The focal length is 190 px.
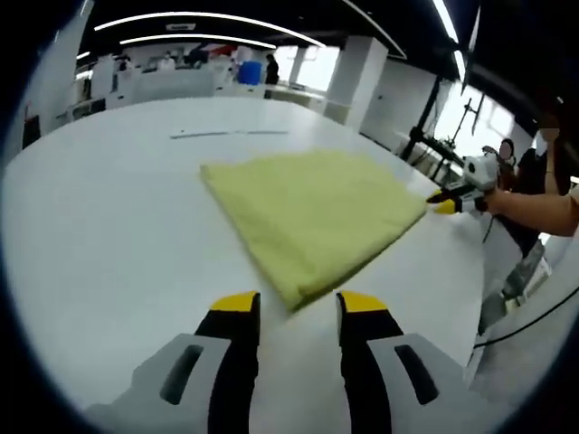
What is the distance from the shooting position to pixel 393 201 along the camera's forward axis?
1.022 ft

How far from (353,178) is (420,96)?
4.59 meters

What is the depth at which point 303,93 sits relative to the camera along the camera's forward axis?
104.02 inches

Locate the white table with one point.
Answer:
(99, 226)

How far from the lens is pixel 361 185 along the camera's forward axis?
0.32 m

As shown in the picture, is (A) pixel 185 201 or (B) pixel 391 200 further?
(B) pixel 391 200

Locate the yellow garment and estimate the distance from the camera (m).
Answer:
[312, 215], 0.220 m

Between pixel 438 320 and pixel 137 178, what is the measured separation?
42.5cm

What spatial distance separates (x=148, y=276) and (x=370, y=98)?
4.68 meters

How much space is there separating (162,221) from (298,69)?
19.980 feet

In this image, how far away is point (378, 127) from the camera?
4.10 metres

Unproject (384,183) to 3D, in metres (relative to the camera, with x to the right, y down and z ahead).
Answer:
(0.178, -0.060, 0.358)

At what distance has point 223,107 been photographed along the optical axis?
60.5cm

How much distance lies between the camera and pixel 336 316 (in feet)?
0.44

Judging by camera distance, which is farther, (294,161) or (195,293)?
(294,161)

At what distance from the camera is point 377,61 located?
2.89 metres

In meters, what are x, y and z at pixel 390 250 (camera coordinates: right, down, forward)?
(0.116, 0.045, 0.216)

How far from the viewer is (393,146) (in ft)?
12.99

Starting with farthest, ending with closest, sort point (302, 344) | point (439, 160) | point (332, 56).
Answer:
point (332, 56)
point (439, 160)
point (302, 344)
